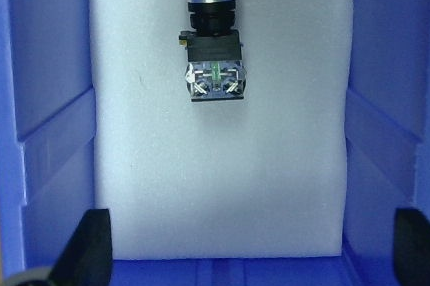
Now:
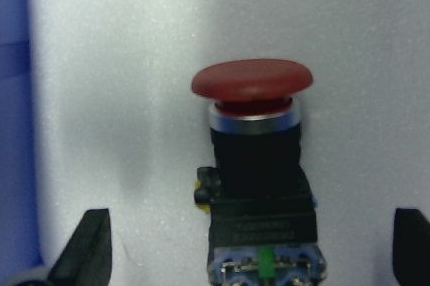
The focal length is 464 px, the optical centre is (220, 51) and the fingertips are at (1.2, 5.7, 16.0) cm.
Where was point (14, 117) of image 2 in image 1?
out of view
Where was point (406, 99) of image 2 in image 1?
out of view
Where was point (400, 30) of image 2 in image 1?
out of view
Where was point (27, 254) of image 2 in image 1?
[84, 83]
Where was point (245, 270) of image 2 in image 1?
[205, 76]
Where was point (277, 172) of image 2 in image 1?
[221, 23]
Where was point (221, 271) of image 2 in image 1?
[192, 75]
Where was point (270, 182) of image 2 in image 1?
[218, 29]
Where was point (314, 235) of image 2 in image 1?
[240, 56]
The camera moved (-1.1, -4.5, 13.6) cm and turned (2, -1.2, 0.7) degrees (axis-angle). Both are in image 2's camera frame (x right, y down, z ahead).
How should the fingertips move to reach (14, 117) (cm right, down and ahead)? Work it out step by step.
Same point in image 1: out of view, so can't triangulate
Depth by eye ≈ 16.1 cm
Right of the camera = (x − centre x) × depth ÷ focal length = (14 − 220) × 16.1 ÷ 464 = -7.1 cm
Down from the camera = (y − centre y) × depth ÷ focal length = (117 − 51) × 16.1 ÷ 464 = 2.3 cm
Offset = (right, down, depth) − fingertips = (-7.1, 2.3, 16.1) − (1.2, 5.7, 16.0) = (-8.3, -3.4, 0.1) cm
Is that point where the fingertips would close? no
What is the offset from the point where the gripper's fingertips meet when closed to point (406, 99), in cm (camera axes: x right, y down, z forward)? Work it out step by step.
Same point in image 1: out of view, so can't triangulate
Depth by eye ≈ 17.0 cm
Right of the camera = (x − centre x) × depth ÷ focal length = (406 − 220) × 17.0 ÷ 464 = 6.8 cm
Down from the camera = (y − centre y) × depth ÷ focal length = (99 − 51) × 17.0 ÷ 464 = 1.8 cm
Offset = (right, down, depth) − fingertips = (6.8, 1.8, 17.0) − (1.2, 5.7, 16.0) = (5.6, -3.9, 1.0) cm
Is that point where the fingertips would close? no
